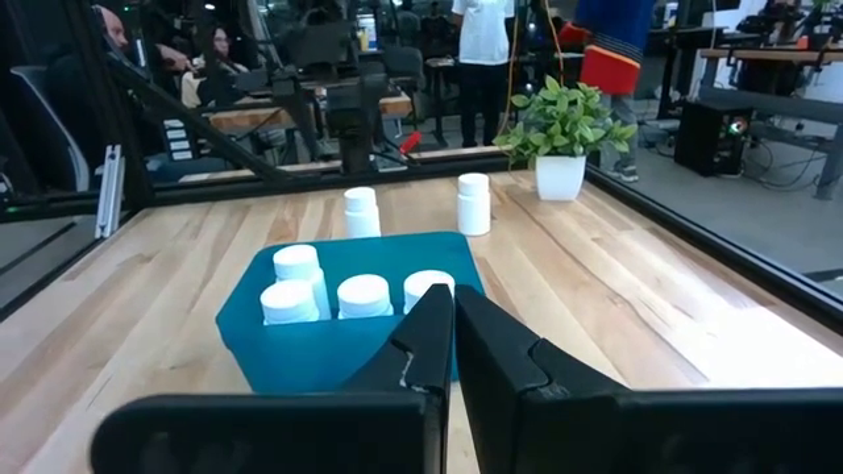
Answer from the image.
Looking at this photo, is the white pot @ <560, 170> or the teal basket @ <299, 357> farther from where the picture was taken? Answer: The white pot
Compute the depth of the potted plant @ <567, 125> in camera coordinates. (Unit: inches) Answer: Around 22.3 in
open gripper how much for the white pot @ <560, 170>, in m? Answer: Around 0.063 m
